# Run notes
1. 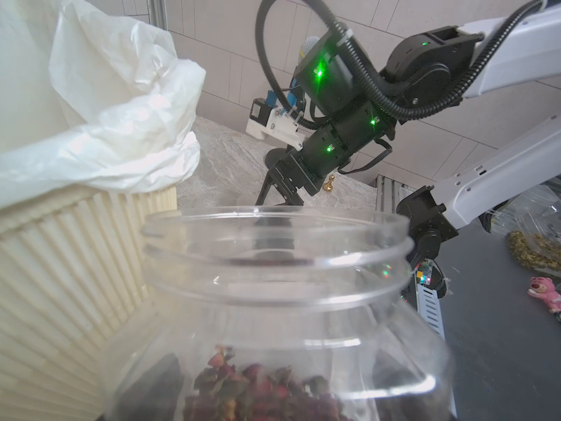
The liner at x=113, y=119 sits 8.0 cm from the camera.
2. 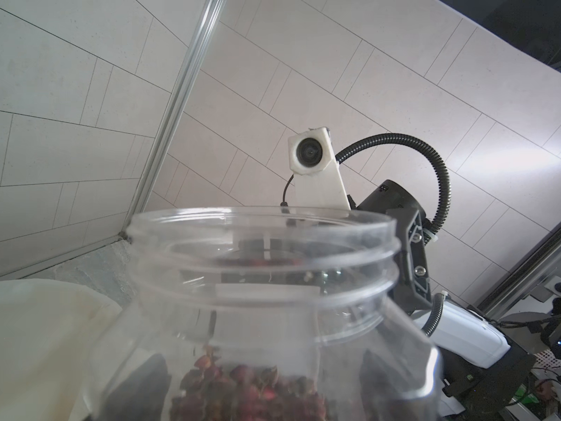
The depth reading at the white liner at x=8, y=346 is 17.8 cm.
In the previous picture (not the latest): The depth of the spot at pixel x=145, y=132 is 8.9 cm.
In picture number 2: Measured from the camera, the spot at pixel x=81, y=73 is 40.6 cm away.
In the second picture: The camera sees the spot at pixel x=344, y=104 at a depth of 62.4 cm.
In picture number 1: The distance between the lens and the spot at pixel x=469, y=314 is 43.3 cm.
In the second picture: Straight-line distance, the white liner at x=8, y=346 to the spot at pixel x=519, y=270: 94.5 cm.
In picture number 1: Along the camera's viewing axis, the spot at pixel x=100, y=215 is 9.9 cm out.
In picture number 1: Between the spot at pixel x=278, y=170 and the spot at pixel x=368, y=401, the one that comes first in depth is the spot at pixel x=368, y=401.
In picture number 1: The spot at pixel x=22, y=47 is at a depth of 19.0 cm.
